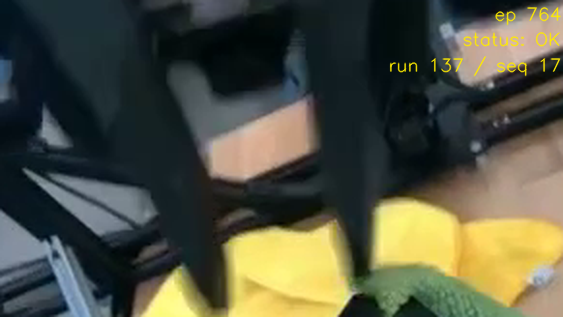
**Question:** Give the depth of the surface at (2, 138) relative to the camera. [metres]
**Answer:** I'd say 0.181 m.

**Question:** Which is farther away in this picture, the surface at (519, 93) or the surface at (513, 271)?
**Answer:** The surface at (519, 93) is further.

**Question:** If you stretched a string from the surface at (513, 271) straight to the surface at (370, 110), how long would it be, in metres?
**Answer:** My estimate is 0.428 m.

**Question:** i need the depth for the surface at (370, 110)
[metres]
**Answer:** 0.113 m or so.

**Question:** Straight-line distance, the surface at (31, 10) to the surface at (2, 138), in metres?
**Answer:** About 0.053 m, straight-line.

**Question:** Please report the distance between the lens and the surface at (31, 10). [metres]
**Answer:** 0.141 m.

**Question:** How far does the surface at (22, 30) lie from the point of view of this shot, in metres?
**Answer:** The depth is 0.147 m.

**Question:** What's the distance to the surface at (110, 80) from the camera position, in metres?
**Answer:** The camera is 0.136 m from the surface at (110, 80).

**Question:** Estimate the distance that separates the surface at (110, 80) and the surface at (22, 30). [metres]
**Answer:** roughly 0.027 m

